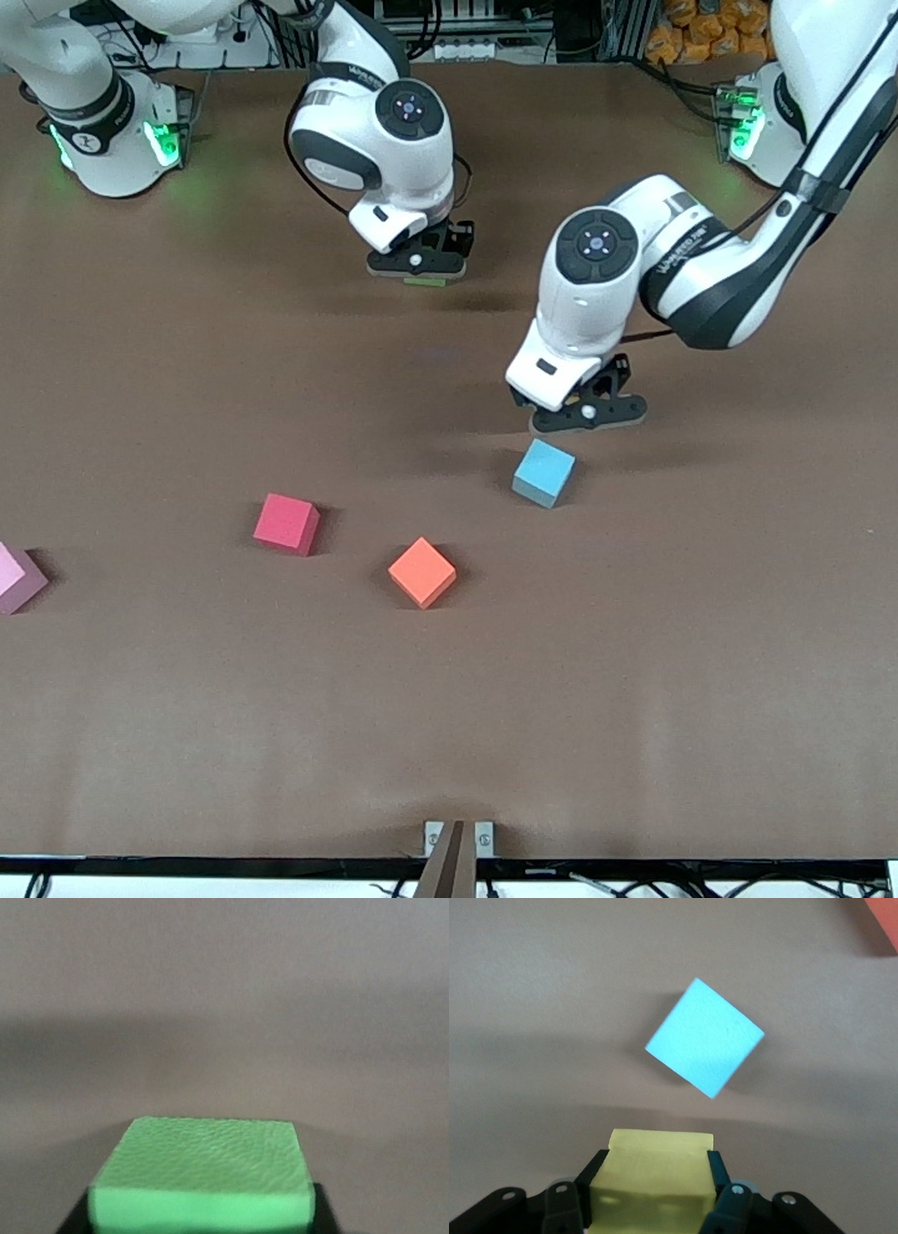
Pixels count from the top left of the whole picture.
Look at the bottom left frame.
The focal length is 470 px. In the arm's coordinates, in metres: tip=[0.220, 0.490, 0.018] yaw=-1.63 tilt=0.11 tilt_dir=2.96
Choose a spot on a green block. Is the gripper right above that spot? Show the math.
Green block: pixel (200, 1211)
Going straight down, the gripper lands at: (206, 1200)
Offset right in the picture ≈ 0.002 m
Offset up in the picture ≈ 0.019 m (as if seen from straight overhead; perspective puts the point's pixel below the landing spot)
Picture right, in the arm's axes = (cos(yaw), sin(yaw)) = (cos(-1.63), sin(-1.63)) = (-0.059, -0.998)
Picture up, in the arm's axes = (-sin(yaw), cos(yaw)) = (0.998, -0.059)
Move = offset right × picture right + offset up × picture up = 0.002 × (-0.059, -0.998) + 0.019 × (0.998, -0.059) = (0.019, -0.003) m
Target = tip + move = (0.220, 0.490) + (0.019, -0.003) = (0.239, 0.487) m
Length of the move = √(0.019² + (-0.003)²) = 0.019 m
Lined up (within 0.02 m)? 0.019 < 0.02, so yes
